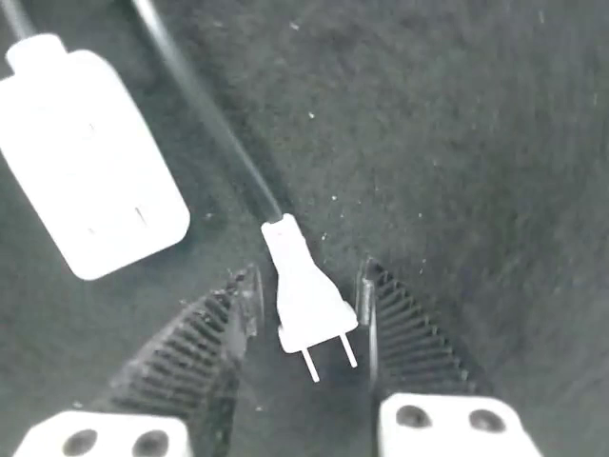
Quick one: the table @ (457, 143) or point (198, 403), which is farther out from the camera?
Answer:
the table @ (457, 143)
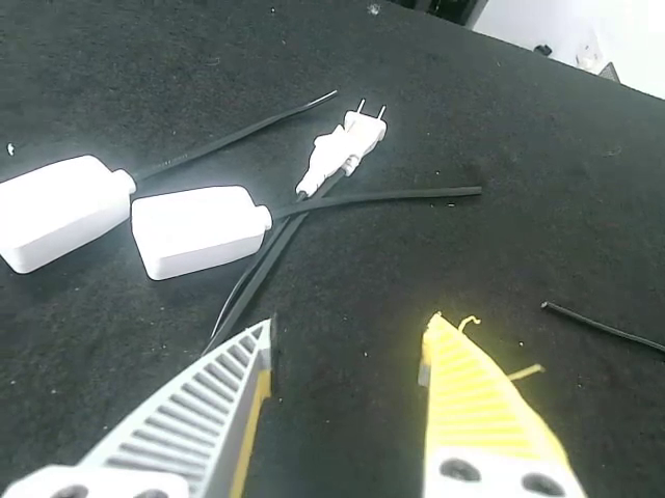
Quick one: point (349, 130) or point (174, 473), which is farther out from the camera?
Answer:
point (349, 130)
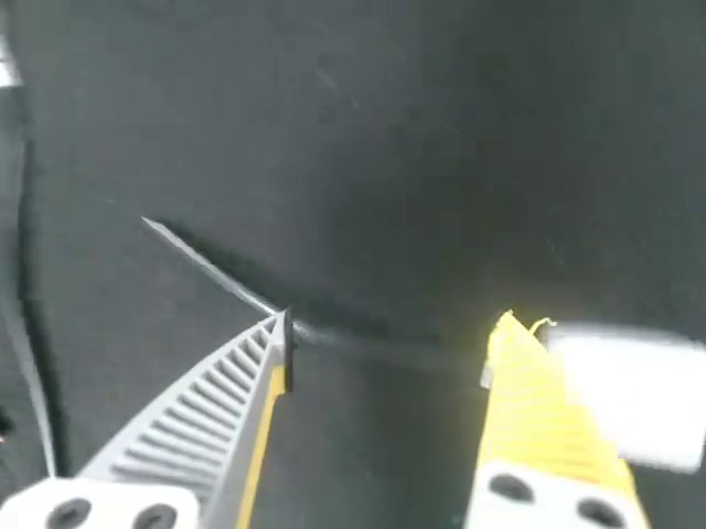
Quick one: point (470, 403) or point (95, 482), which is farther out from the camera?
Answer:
point (470, 403)
